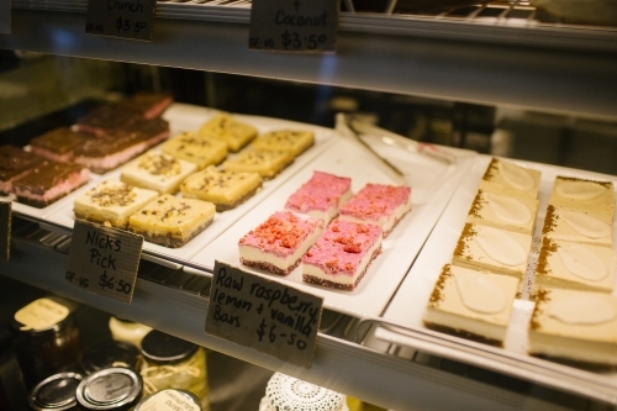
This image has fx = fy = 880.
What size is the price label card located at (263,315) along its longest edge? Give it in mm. I'd say 88 mm.
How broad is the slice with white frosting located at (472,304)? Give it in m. Roughly 0.063 m.
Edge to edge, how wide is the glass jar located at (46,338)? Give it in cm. The glass jar located at (46,338): about 6.6 cm.
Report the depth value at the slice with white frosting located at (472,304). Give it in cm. Around 67.1 cm.
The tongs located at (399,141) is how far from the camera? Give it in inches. Somewhere near 38.7 in.
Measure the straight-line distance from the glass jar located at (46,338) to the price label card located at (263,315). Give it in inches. ~10.9 in
